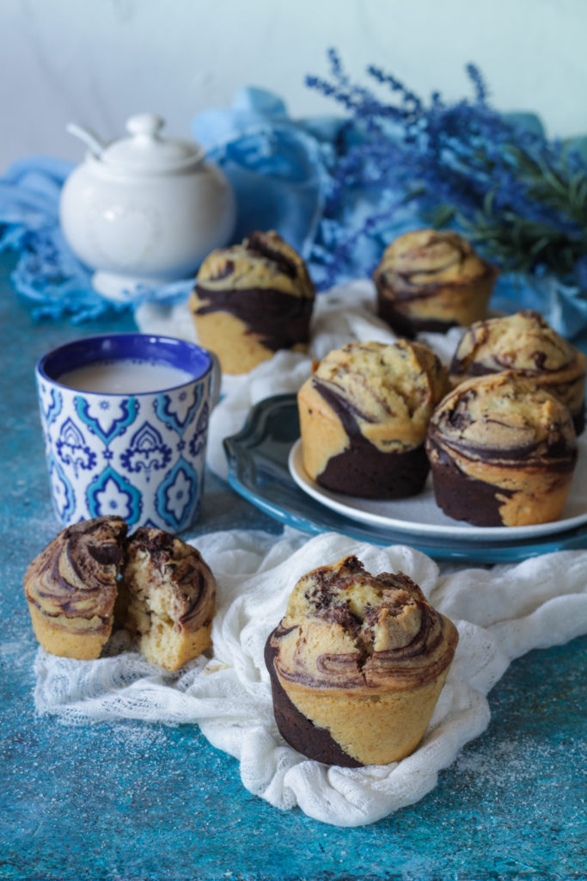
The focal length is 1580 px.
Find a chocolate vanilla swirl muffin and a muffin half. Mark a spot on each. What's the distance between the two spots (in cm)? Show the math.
Chocolate vanilla swirl muffin: at (357, 664), depth ~ 58.4 cm
Muffin half: at (166, 597), depth ~ 64.0 cm
Difference in the image plane ~ 7.7 cm
Depth difference = 64.0 - 58.4 = 5.6 cm
Distance = sqrt(difference in the image plane**2 + depth difference**2) = sqrt(7.7**2 + 5.6**2) = 9.5 cm
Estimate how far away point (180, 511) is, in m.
0.73
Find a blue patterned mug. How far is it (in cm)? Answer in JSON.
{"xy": [127, 427], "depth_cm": 69.7}
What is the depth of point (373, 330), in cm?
89.8
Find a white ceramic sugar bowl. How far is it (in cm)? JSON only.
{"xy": [144, 208], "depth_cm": 96.4}
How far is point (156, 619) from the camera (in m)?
0.65
